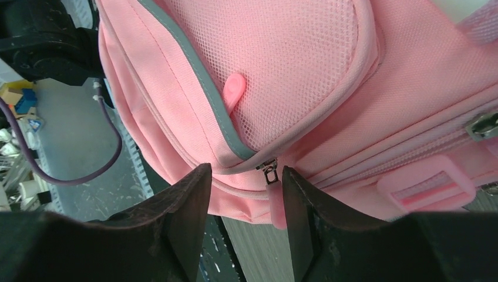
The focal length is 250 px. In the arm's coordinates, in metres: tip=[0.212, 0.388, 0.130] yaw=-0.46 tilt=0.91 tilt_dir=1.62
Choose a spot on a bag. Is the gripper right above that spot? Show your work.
Bag: pixel (339, 89)
Where the gripper would land: (245, 170)
Offset right in the picture ≈ 0.055 m
Offset up in the picture ≈ 0.044 m
Picture right, in the arm's axes = (cos(yaw), sin(yaw)) = (cos(-0.46), sin(-0.46)) = (0.896, -0.444)
Picture up, in the arm's axes = (-sin(yaw), cos(yaw)) = (0.444, 0.896)
Move = offset right * picture right + offset up * picture up = 0.055 * (0.896, -0.444) + 0.044 * (0.444, 0.896) = (0.069, 0.015) m
Goal = tip + move = (0.212, 0.388) + (0.069, 0.015) = (0.281, 0.403) m
Distance to move = sqrt(0.069^2 + 0.015^2) = 0.071 m
Lined up (within 0.02 m)? 0.071 >= 0.02, so no
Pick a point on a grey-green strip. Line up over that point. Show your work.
Grey-green strip: pixel (241, 150)
Where the gripper would land: (245, 170)
Offset right in the picture ≈ 0.002 m
Offset up in the picture ≈ 0.013 m
Picture right, in the arm's axes = (cos(yaw), sin(yaw)) = (cos(-0.46), sin(-0.46)) = (0.896, -0.444)
Picture up, in the arm's axes = (-sin(yaw), cos(yaw)) = (0.444, 0.896)
Move = offset right * picture right + offset up * picture up = 0.002 * (0.896, -0.444) + 0.013 * (0.444, 0.896) = (0.008, 0.011) m
Goal = tip + move = (0.212, 0.388) + (0.008, 0.011) = (0.220, 0.399) m
Distance to move = sqrt(0.008^2 + 0.011^2) = 0.014 m
Lined up before moving (within 0.02 m)? 0.014 < 0.02, so yes
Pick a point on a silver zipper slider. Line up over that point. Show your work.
Silver zipper slider: pixel (481, 128)
Where the gripper would land: (245, 170)
Offset right in the picture ≈ 0.102 m
Offset up in the picture ≈ 0.029 m
Picture right, in the arm's axes = (cos(yaw), sin(yaw)) = (cos(-0.46), sin(-0.46)) = (0.896, -0.444)
Picture up, in the arm's axes = (-sin(yaw), cos(yaw)) = (0.444, 0.896)
Move = offset right * picture right + offset up * picture up = 0.102 * (0.896, -0.444) + 0.029 * (0.444, 0.896) = (0.104, -0.019) m
Goal = tip + move = (0.212, 0.388) + (0.104, -0.019) = (0.316, 0.369) m
Distance to move = sqrt(0.104^2 + (-0.019)^2) = 0.106 m
Lined up before moving (within 0.02 m)? 0.106 >= 0.02, so no
